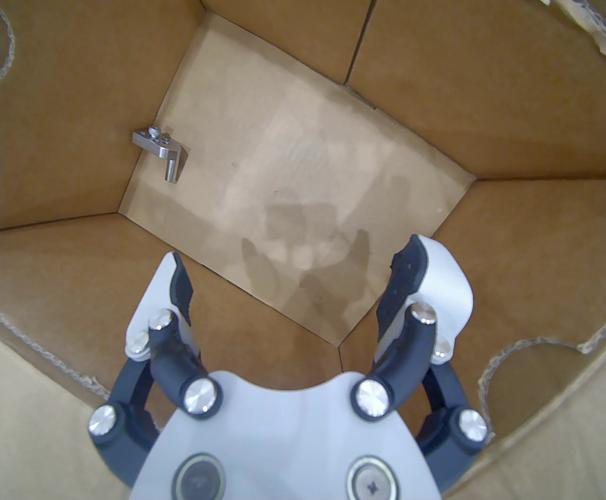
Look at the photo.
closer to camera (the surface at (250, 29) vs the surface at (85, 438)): The surface at (85, 438)
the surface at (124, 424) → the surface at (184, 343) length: 0.027m
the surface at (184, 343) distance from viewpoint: 0.081m
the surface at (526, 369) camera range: 0.093m
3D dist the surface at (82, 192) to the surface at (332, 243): 0.231m
